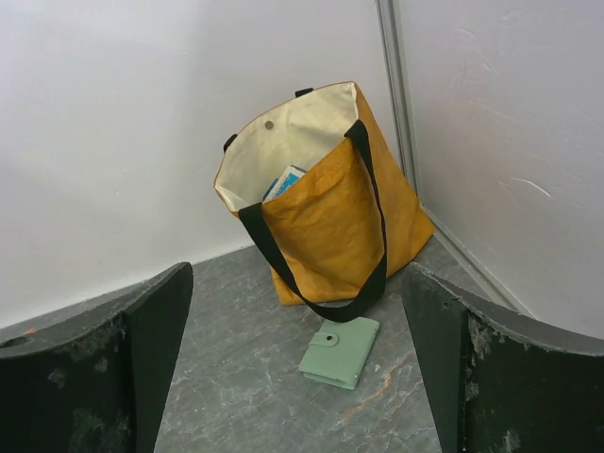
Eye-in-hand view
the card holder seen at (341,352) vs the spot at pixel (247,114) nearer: The card holder seen at (341,352).
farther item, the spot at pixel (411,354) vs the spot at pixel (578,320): The spot at pixel (411,354).
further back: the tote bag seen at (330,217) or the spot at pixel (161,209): The spot at pixel (161,209).
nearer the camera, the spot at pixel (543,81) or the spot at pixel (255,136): The spot at pixel (543,81).
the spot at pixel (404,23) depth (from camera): 61.4cm.
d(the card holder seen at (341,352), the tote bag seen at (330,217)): 18.1cm.
